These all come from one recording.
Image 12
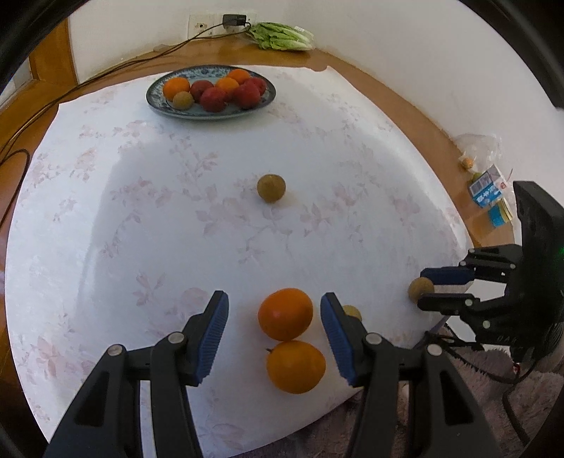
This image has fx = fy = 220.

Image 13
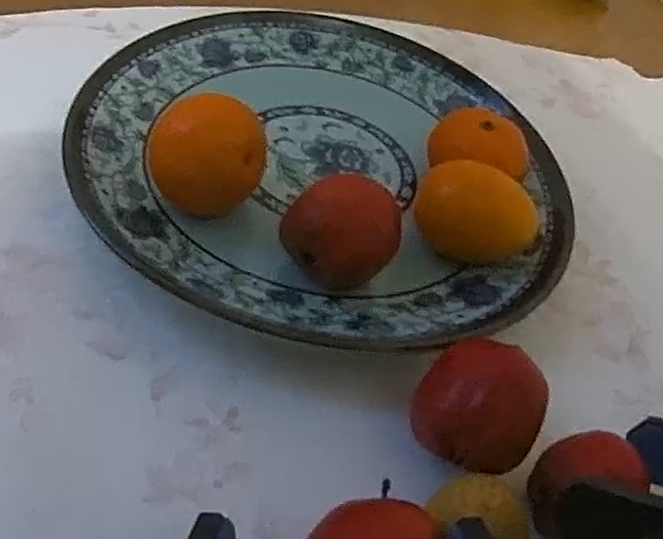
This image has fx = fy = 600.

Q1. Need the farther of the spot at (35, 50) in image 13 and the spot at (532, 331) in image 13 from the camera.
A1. The spot at (35, 50) in image 13.

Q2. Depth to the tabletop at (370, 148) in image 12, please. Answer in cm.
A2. 26.3 cm.

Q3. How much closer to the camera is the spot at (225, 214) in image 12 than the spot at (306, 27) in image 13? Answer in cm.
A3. 8.5 cm.

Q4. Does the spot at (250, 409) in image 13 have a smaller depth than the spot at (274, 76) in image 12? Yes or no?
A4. Yes.

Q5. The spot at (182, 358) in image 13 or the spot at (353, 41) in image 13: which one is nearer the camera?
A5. The spot at (182, 358) in image 13.

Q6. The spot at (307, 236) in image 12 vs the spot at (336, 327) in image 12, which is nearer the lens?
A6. The spot at (336, 327) in image 12.

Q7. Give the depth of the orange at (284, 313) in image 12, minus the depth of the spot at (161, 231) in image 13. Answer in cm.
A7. -5.2 cm.

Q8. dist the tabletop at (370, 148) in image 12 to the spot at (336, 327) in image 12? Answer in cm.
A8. 26.7 cm.

